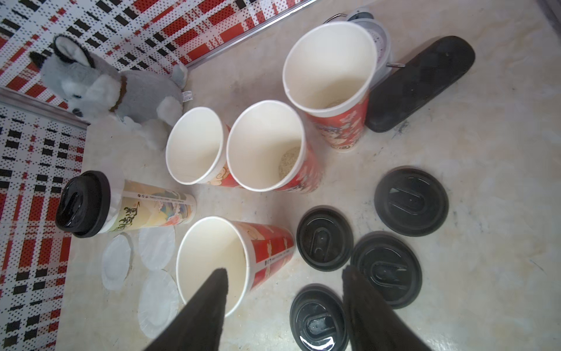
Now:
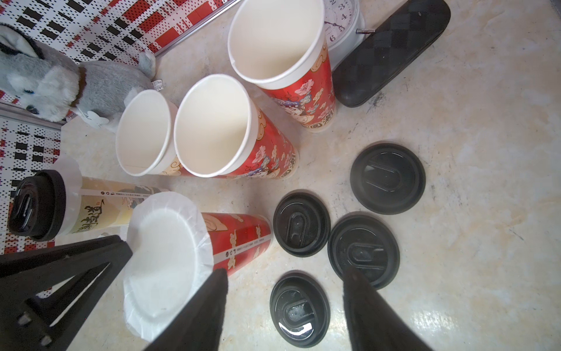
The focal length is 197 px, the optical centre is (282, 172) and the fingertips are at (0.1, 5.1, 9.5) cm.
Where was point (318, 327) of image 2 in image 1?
[339, 341]
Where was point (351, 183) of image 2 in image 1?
[375, 203]
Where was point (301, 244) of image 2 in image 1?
[324, 259]
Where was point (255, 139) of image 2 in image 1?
[303, 160]
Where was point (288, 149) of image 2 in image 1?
[319, 167]
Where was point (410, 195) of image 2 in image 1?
[433, 219]
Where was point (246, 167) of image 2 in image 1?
[290, 184]
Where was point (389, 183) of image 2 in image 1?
[414, 206]
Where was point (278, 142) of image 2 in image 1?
[315, 162]
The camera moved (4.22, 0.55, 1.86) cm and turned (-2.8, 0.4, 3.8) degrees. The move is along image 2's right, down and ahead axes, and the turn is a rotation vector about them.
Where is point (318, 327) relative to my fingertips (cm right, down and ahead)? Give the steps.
Match in image 1: (339, 341)
Lens distortion: small
Corrected for the turn = (339, 341) rotated by (2.8, -0.4, -3.8) degrees = (346, 321)
Disparity in x = 346 - 318 = 28 px
Pixels from centre = 346 - 282 = 64 px
Depth = (focal length · move right - pixels from centre · move ahead) / disparity = (197 · 4.22 - 64 · 1.86) / 28 = (831.34 - 119.04) / 28 = 712.3 / 28 = 25.4 cm
Right of the camera ≈ 4.6 cm
Down from the camera ≈ 18.7 cm
Offset = (right, down, depth) - fingertips = (4.6, 18.7, 25.4) - (0.1, 5.1, 9.5) = (4.5, 13.6, 15.9) cm
Between the fingers? no
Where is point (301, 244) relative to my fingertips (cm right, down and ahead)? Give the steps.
Match in image 1: (324, 259)
Lens distortion: small
Corrected for the turn = (324, 259) rotated by (2.8, -0.4, -3.8) degrees = (327, 245)
Disparity in x = 327 - 301 = 26 px
Pixels from centre = 327 - 282 = 45 px
Depth = (focal length · move right - pixels from centre · move ahead) / disparity = (197 · 4.22 - 45 · 1.86) / 26 = (831.34 - 83.7) / 26 = 747.64 / 26 = 28.8 cm
Right of the camera ≈ 2.8 cm
Down from the camera ≈ 9.8 cm
Offset = (right, down, depth) - fingertips = (2.8, 9.8, 28.8) - (0.1, 5.1, 9.5) = (2.7, 4.7, 19.3) cm
Between the fingers? no
